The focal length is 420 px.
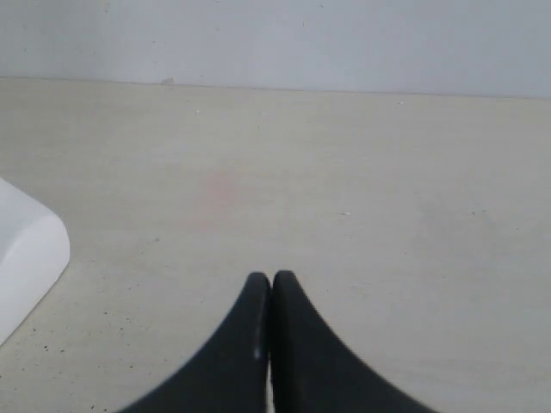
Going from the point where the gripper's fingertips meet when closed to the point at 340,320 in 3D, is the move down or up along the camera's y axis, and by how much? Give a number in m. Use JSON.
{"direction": "down", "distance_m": 0.064}

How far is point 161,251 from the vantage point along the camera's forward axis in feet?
1.207

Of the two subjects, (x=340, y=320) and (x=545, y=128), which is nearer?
(x=340, y=320)

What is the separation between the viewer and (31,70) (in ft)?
2.230

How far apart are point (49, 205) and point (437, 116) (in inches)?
19.41

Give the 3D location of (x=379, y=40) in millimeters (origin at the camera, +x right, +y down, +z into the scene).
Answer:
(149, -211, 603)

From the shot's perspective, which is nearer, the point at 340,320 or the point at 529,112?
the point at 340,320

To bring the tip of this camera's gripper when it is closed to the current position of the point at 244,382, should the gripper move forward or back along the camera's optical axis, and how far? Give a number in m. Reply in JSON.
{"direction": "back", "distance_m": 0.053}

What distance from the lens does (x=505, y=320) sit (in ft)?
1.033

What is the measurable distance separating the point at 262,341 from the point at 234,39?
59.6 centimetres

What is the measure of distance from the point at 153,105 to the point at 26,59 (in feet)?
0.779

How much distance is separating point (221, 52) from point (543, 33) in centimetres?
44.6

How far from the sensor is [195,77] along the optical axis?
0.663 m

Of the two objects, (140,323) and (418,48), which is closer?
(140,323)

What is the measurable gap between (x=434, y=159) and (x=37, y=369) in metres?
0.433

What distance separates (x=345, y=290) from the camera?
1.100 ft

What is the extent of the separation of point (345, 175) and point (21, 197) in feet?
1.007

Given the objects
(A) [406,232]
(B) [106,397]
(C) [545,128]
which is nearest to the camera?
(B) [106,397]

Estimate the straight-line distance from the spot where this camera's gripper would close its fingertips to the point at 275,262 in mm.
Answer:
240

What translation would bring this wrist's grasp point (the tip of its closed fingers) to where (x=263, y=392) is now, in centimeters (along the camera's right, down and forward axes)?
(-0.1, -0.1, -5.4)

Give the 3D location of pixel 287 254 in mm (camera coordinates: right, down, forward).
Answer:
(12, 56, 367)

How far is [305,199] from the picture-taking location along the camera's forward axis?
0.433m

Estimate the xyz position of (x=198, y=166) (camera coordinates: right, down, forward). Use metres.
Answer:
(-0.085, -0.026, 0.479)

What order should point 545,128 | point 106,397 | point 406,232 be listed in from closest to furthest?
point 106,397 < point 406,232 < point 545,128

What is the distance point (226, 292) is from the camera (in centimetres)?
33.3

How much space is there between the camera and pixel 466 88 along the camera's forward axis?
2.090ft

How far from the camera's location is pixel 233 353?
77 mm
